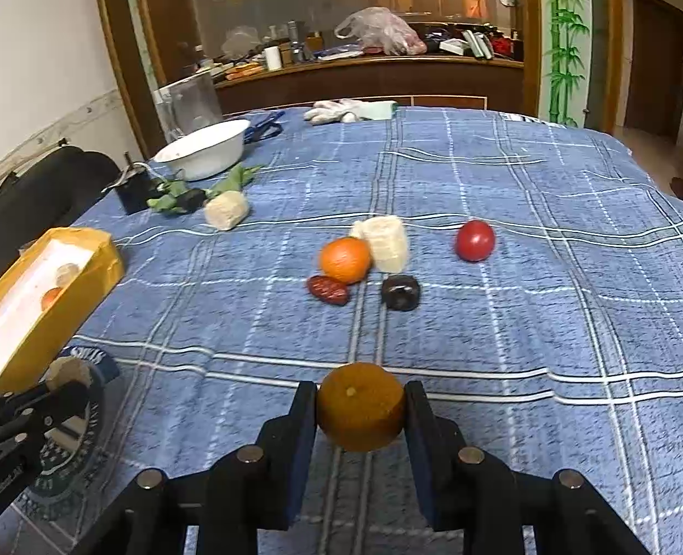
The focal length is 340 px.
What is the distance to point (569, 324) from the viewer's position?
0.168m

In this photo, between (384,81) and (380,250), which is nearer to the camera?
(380,250)

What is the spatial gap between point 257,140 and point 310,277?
382mm

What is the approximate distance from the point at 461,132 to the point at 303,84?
56.3 cm

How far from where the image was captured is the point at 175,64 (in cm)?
93.4

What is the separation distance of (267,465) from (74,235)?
40.7 centimetres

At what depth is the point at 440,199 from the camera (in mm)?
288

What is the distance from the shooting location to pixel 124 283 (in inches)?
10.62

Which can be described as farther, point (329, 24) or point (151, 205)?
point (329, 24)

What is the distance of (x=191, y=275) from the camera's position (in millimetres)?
259

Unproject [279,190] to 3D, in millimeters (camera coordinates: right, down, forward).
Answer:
(-64, -90, 338)

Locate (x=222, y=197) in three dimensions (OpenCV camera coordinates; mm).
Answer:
(-110, -76, 295)

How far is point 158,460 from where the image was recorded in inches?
5.59

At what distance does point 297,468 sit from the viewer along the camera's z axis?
0.238 ft

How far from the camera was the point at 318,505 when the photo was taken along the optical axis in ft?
0.394

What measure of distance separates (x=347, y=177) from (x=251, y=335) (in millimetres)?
207

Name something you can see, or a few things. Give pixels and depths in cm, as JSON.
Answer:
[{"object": "brownish orange", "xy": [361, 405], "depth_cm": 9.9}]
